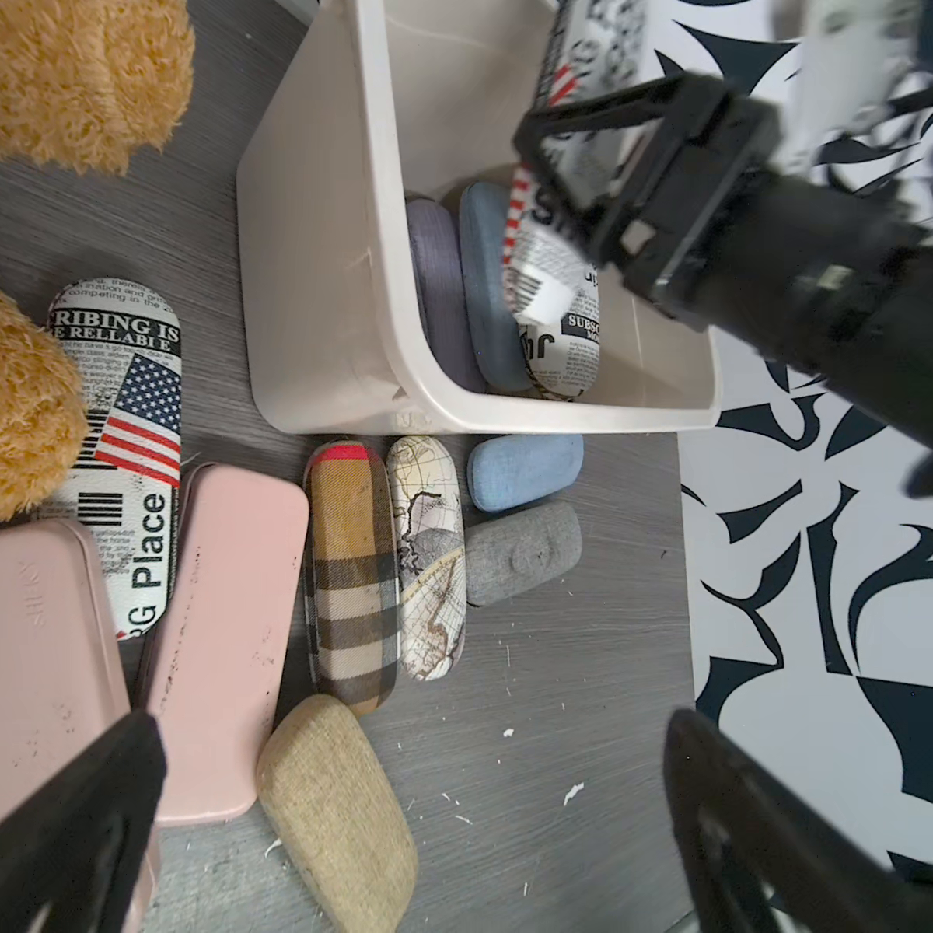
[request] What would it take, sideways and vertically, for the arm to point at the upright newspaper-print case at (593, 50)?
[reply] About 9.0 cm right and 13.4 cm up.
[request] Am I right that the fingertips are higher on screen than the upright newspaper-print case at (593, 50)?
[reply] No.
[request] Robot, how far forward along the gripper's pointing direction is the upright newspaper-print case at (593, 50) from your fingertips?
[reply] Approximately 23.2 cm.
